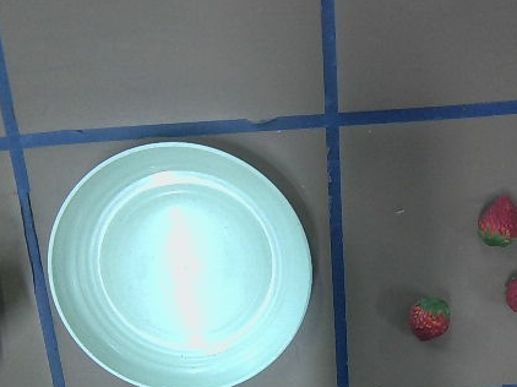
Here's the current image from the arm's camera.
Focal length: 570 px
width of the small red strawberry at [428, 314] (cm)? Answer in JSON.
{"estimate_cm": 3.0}

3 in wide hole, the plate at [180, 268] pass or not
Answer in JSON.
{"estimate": false}

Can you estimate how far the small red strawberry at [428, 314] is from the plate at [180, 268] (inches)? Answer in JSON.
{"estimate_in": 7.8}

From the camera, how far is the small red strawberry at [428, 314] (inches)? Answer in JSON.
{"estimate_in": 17.6}

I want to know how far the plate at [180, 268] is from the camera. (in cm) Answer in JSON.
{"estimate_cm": 45.0}

